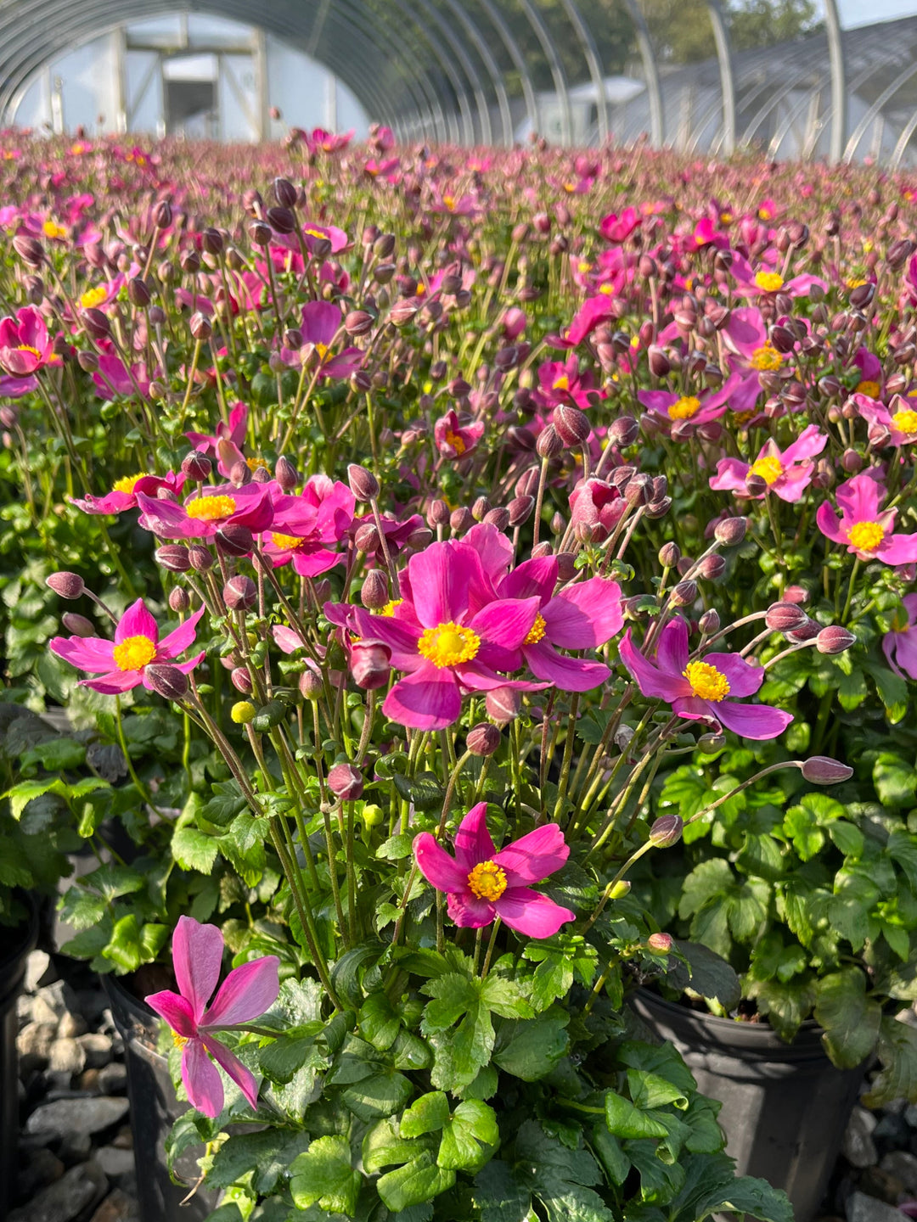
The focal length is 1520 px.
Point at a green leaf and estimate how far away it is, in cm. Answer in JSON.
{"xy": [847, 1017], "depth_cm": 68.4}
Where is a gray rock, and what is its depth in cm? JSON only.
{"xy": [76, 1116], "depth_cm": 79.8}
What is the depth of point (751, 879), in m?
0.692
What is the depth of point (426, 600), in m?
0.471
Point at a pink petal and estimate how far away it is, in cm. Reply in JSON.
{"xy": [197, 961], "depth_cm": 48.8}
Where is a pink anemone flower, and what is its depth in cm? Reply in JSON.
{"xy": [216, 1017], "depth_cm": 49.0}
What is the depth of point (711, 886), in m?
0.693
